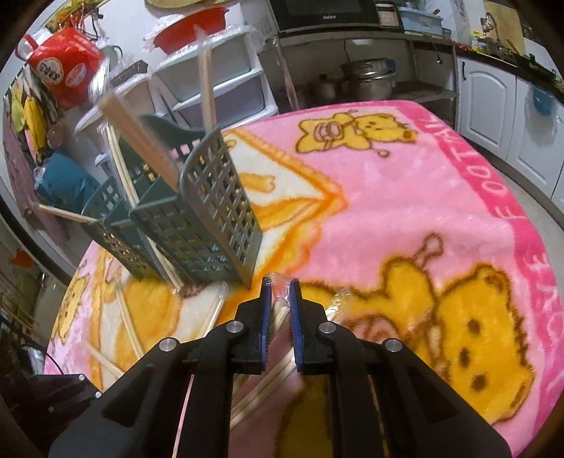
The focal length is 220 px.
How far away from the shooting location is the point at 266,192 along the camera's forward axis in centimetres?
27.6

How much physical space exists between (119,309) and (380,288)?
0.302 m

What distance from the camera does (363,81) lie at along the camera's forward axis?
700mm

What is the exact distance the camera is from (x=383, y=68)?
634 mm

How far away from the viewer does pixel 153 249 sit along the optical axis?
0.185 metres

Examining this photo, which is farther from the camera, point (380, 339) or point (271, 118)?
point (271, 118)

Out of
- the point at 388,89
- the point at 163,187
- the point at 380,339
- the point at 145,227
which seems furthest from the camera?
the point at 388,89

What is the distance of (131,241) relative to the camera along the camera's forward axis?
0.570ft

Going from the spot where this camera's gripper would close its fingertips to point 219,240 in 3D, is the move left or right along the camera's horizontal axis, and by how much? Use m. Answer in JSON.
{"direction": "left", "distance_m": 0.044}

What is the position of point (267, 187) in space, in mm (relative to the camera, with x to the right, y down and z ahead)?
(-16, -58, 282)

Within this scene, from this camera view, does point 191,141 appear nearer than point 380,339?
No

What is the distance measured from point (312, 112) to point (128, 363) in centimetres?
56.5

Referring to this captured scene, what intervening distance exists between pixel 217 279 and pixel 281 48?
69.7 centimetres

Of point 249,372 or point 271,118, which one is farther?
point 271,118

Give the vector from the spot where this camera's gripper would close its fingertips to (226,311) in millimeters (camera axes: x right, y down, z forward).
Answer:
(-47, 34, 47)

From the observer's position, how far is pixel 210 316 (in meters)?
0.172

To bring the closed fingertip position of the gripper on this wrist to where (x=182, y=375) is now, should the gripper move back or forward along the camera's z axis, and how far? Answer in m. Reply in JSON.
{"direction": "back", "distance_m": 0.074}

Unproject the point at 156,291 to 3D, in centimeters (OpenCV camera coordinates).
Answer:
(-14.4, 6.9, 21.6)

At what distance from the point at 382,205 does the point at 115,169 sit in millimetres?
277

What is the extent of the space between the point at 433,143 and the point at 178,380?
1.256ft

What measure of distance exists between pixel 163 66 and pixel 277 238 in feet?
2.163

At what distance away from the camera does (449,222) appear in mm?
157

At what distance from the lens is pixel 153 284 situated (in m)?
0.225

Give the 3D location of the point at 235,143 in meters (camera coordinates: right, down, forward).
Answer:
(-0.096, -0.190, 0.435)

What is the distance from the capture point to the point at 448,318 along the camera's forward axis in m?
0.114

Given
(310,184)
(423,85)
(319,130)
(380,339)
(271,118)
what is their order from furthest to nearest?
(423,85) → (271,118) → (319,130) → (310,184) → (380,339)

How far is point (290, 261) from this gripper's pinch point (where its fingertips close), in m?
0.065
